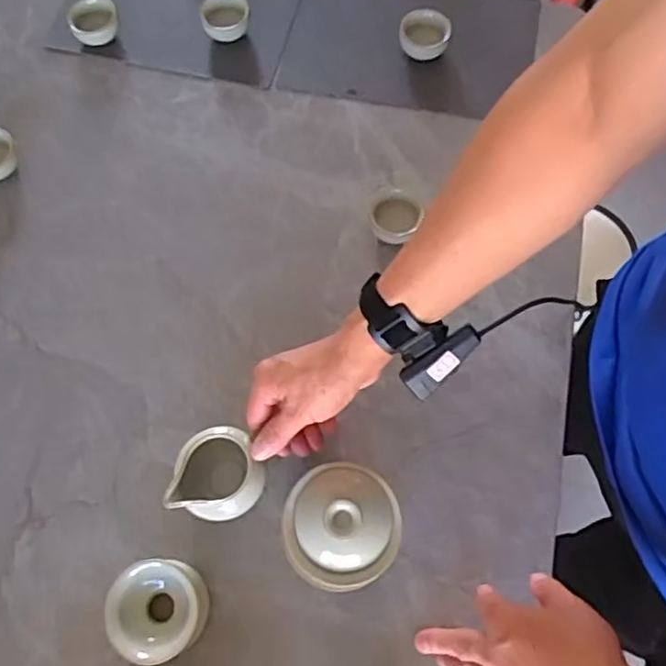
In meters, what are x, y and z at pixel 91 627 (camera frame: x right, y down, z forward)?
(-0.210, 0.255, 0.585)

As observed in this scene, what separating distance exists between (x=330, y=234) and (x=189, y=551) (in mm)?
343

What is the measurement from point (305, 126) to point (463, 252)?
0.377 meters

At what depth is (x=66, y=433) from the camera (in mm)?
636

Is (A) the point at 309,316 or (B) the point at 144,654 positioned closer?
(B) the point at 144,654

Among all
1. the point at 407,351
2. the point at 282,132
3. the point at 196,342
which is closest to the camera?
the point at 407,351

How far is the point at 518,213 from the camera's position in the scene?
0.431 m

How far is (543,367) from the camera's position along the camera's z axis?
66.5 centimetres

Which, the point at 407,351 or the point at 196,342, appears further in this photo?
the point at 196,342

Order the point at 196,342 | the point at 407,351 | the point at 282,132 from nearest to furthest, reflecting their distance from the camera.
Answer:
1. the point at 407,351
2. the point at 196,342
3. the point at 282,132

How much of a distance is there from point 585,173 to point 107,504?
1.618 ft

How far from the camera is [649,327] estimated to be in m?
0.407

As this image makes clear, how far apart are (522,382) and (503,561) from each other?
0.551 ft

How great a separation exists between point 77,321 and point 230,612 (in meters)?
0.320

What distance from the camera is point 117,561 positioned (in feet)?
1.981

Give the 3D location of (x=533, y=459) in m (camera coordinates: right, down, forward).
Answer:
(0.187, 0.117, 0.635)

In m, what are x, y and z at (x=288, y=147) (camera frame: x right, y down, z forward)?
(-0.051, -0.211, 0.746)

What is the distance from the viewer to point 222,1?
78.1 centimetres

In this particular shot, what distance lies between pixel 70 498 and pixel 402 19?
642 mm

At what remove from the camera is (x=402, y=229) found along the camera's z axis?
2.250ft

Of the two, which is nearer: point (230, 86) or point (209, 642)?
point (209, 642)

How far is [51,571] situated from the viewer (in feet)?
1.968

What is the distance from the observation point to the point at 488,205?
43.0cm
